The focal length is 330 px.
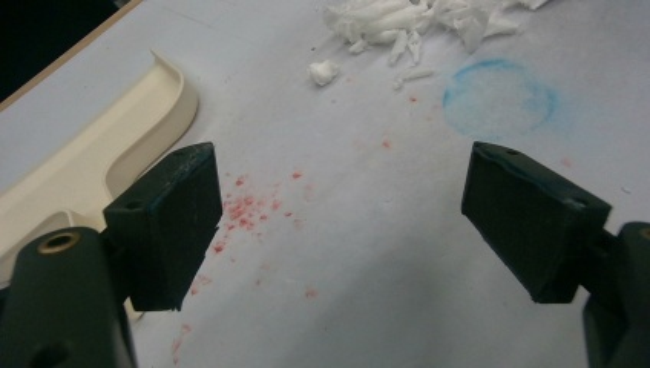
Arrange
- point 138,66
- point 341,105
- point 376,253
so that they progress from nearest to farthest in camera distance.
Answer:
point 376,253, point 341,105, point 138,66

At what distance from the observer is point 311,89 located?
0.636 ft

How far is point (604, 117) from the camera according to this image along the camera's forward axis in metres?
0.129

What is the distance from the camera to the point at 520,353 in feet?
0.329

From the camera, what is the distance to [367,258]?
131mm

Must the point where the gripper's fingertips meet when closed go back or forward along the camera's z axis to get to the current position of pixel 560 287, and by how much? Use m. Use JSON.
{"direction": "back", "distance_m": 0.034}

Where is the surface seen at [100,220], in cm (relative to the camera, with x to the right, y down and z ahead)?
(-13.1, 2.1, 19.3)

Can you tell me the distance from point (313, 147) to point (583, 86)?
0.121m

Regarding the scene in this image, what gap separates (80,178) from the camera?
223 millimetres

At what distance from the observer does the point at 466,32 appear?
171 millimetres

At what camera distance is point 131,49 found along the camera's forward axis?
30.8cm

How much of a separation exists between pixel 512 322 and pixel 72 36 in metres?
1.821

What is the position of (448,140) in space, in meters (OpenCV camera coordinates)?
(0.054, -0.019, 0.146)

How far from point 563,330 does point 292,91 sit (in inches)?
6.60

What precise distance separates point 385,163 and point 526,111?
0.063 meters

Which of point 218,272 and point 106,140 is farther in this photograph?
point 106,140

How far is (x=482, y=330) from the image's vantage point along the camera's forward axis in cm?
10.6

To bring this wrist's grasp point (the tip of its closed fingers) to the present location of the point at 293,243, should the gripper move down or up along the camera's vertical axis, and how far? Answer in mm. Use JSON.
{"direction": "down", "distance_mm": 30}

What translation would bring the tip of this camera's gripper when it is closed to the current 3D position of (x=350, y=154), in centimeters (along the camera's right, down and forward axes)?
(0.7, -1.0, 5.2)

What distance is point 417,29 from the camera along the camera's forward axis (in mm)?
189

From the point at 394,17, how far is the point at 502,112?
95 millimetres

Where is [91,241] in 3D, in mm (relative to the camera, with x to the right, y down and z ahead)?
(-48, 12, 68)

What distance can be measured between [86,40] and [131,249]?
472 mm

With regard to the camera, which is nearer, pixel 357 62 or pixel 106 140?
pixel 357 62

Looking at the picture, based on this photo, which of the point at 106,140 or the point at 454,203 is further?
the point at 106,140

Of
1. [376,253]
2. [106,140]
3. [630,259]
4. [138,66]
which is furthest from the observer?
[138,66]

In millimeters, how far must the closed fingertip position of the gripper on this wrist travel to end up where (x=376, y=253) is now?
42
